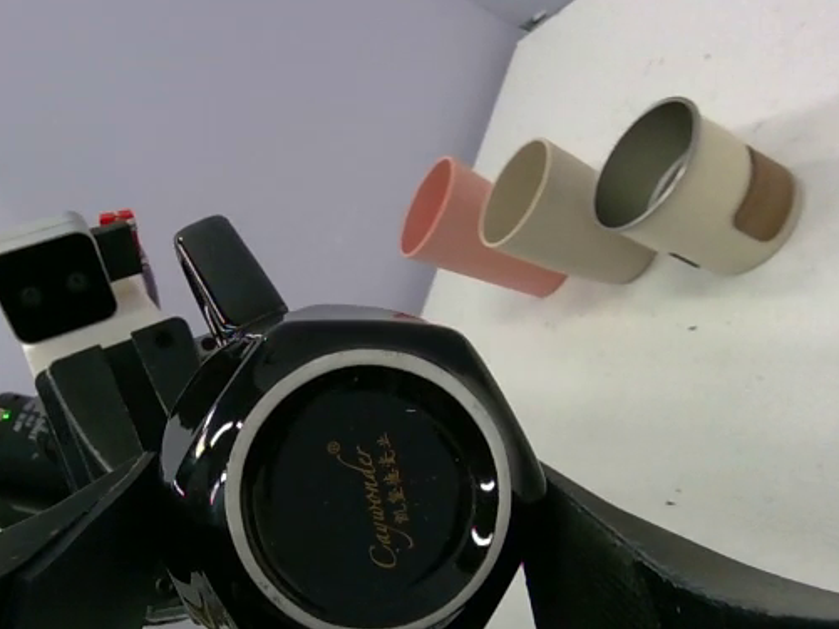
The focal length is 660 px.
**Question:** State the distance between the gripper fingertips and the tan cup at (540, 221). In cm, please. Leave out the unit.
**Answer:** 31.5

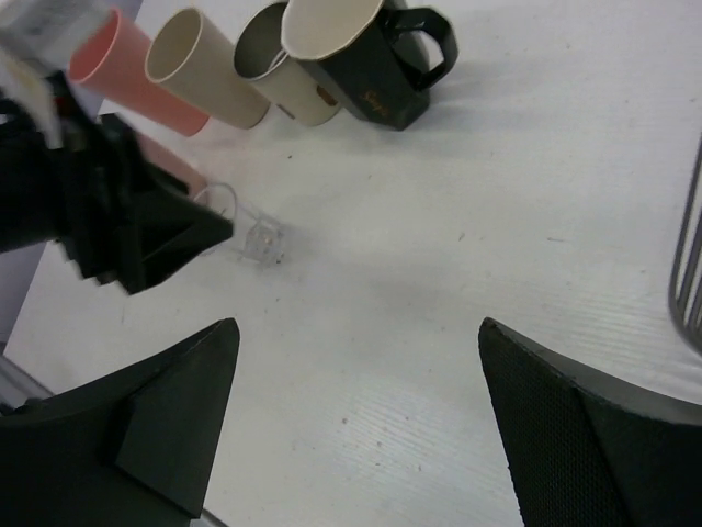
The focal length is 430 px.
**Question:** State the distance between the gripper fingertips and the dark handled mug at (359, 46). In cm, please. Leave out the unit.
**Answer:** 19.2

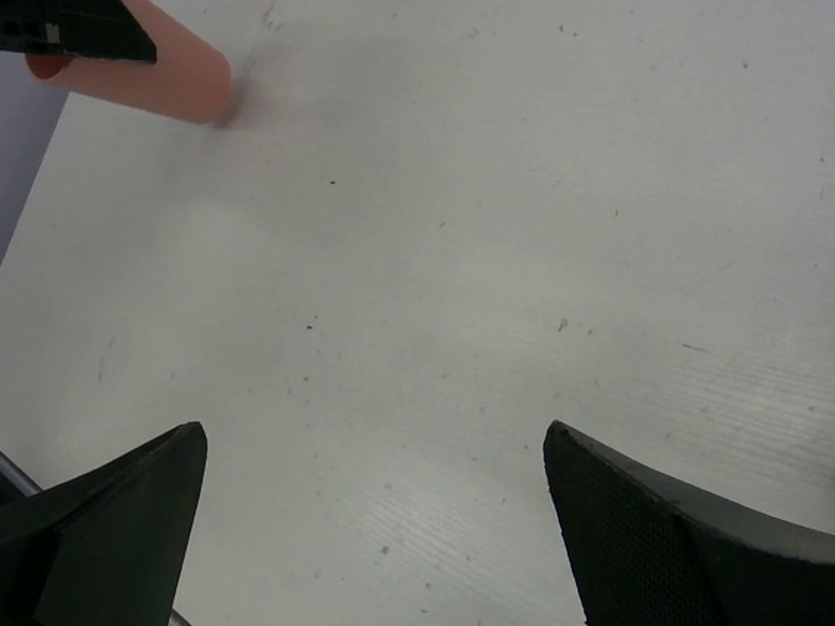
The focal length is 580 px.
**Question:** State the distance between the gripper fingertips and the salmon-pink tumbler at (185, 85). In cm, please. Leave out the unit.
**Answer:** 37.8

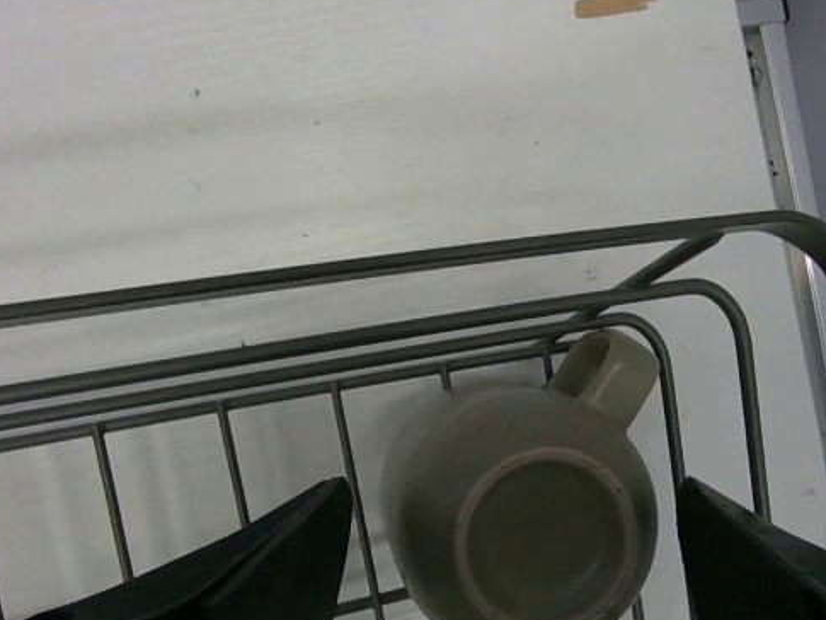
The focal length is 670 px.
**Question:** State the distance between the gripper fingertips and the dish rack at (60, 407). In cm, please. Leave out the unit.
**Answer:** 13.1

